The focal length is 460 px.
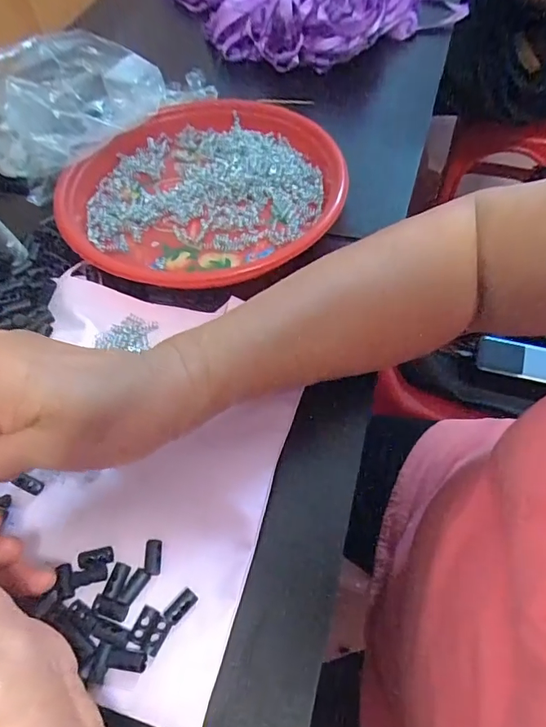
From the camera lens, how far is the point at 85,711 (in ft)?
0.571

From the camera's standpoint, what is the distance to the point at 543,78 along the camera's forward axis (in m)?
0.975

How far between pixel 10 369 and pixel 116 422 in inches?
1.87

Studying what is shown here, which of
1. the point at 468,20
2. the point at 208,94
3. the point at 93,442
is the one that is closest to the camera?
the point at 93,442

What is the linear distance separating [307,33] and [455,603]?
0.554 meters

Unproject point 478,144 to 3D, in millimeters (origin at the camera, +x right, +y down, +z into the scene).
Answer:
(465, -493, 1072)

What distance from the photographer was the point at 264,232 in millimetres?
388

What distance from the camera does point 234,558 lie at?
258 millimetres

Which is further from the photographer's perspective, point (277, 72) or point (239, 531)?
point (277, 72)

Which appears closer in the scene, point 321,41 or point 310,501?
point 310,501

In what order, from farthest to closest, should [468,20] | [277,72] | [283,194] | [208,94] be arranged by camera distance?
[468,20] → [277,72] → [208,94] → [283,194]

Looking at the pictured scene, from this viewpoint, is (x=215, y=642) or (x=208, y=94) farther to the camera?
(x=208, y=94)

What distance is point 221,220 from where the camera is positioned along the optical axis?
1.307 feet

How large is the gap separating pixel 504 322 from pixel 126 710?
304 mm

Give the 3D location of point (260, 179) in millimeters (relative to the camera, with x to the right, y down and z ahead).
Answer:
(-10, -159, 414)

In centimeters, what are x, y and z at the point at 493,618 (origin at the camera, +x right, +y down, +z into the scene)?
(11.2, 12.9, 22.5)

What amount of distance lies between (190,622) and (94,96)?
19.43 inches

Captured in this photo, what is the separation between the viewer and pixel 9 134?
0.397 metres

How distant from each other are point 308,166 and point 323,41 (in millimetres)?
183

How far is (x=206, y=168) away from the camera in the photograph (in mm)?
433

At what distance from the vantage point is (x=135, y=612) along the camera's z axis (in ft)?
0.810

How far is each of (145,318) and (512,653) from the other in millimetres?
303

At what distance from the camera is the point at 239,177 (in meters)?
0.413
